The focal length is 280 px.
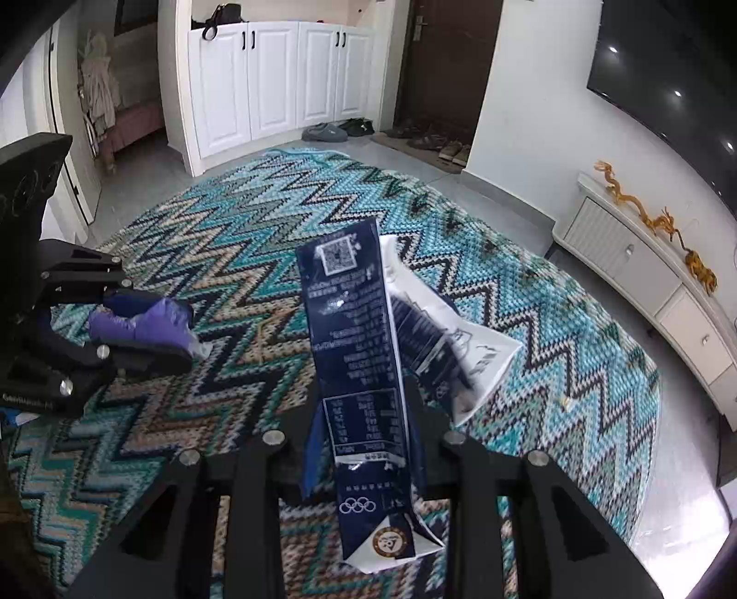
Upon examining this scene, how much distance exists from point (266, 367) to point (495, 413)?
0.143 metres

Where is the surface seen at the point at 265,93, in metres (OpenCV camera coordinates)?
(-0.617, -1.348, 1.300)

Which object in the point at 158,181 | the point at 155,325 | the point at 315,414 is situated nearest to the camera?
the point at 315,414

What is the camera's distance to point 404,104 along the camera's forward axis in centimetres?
191.8

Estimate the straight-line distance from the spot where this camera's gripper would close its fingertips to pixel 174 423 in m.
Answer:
0.118

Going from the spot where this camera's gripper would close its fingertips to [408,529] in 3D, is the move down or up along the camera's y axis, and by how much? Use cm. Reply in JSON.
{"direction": "down", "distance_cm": 4.2}

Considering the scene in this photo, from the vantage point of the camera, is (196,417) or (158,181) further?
(158,181)

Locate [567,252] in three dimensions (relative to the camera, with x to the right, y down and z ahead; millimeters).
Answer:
(991, -281, 1105)

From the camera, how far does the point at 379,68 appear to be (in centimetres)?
161.8

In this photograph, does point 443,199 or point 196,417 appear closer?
point 196,417

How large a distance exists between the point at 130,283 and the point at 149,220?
18.7 cm

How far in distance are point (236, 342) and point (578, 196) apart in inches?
47.55

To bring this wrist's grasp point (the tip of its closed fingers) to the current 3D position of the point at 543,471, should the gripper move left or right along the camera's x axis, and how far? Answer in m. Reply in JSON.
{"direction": "right", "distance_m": 0.051}

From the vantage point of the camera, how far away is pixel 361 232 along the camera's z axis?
0.339ft

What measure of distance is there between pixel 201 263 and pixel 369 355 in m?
0.191

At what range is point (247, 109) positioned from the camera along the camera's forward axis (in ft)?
4.265

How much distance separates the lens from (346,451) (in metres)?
0.095

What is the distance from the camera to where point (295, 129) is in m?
1.679

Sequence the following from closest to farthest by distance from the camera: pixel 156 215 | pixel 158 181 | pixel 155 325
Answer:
pixel 155 325 → pixel 156 215 → pixel 158 181

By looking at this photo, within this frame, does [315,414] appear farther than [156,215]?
No

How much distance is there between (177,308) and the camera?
0.429 feet

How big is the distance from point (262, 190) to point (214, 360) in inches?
8.57

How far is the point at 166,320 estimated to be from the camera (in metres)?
0.118

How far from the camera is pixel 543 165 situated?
1.043 metres

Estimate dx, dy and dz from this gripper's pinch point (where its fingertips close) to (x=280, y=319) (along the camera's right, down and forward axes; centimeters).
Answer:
(-5.8, -3.0, 5.6)

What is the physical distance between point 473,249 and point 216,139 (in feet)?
5.711

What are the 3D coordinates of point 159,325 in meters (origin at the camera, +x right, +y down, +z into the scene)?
(-0.102, 0.008, 0.114)
